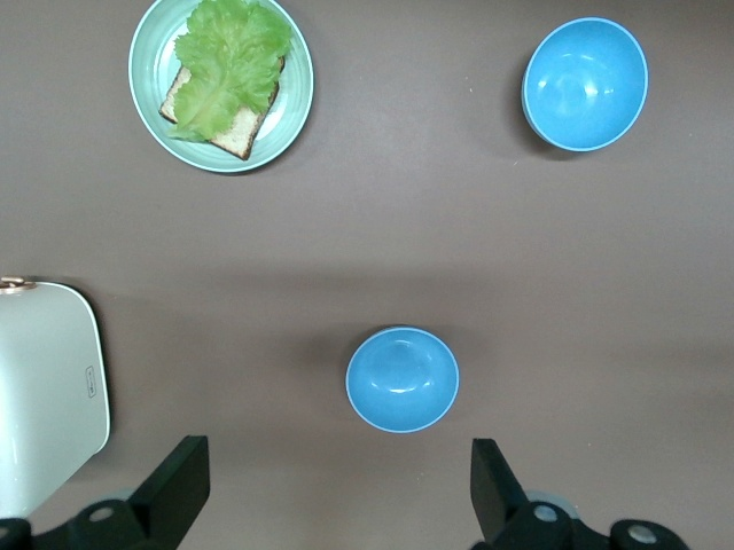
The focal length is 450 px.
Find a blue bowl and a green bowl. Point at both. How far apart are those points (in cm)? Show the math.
Blue bowl: at (585, 83), depth ≈ 51.0 cm
Green bowl: at (154, 65), depth ≈ 49.0 cm
Difference in the image plane ≈ 48.9 cm
Depth difference = 51.0 - 49.0 = 2.0 cm
Distance = √(difference in the image plane² + depth difference²) = √(48.9² + 2.0²) = 48.9 cm
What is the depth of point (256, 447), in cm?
59.4
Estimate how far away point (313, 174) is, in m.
0.526
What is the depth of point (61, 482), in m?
0.492
